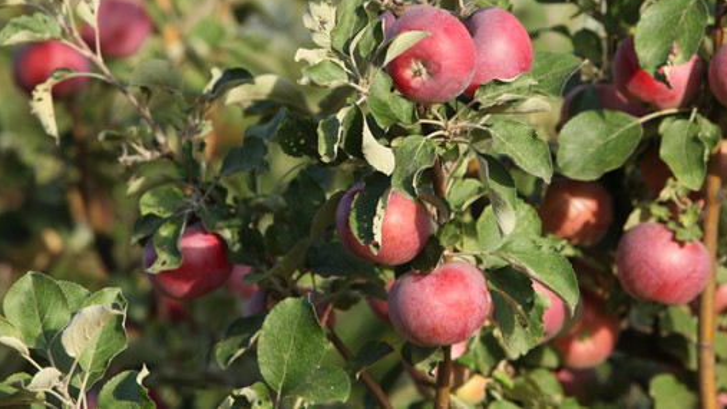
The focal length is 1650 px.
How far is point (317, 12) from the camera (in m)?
1.221
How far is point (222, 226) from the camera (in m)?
1.377
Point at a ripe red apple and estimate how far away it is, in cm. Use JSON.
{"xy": [440, 304], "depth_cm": 120.8}
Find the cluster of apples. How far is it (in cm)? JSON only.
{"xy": [456, 52], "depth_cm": 115.9}
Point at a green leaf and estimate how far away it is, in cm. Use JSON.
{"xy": [290, 345], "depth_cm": 122.3}
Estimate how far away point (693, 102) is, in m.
1.448
